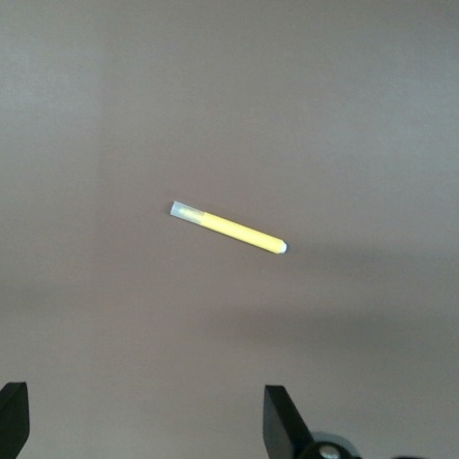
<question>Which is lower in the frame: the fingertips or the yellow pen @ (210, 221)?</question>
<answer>In the frame, the fingertips appear lower than the yellow pen @ (210, 221).</answer>
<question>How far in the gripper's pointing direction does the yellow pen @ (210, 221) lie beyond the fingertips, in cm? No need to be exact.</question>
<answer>Moving straight along its axis, the tool tip reaches the level of the yellow pen @ (210, 221) after 28 cm.</answer>
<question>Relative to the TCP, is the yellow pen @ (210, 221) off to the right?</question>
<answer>Yep</answer>
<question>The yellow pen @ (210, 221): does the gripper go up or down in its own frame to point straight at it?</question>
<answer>For pointing at the yellow pen @ (210, 221), the required vertical shift in gripper coordinates is up.</answer>
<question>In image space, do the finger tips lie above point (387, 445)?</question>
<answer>Yep.</answer>
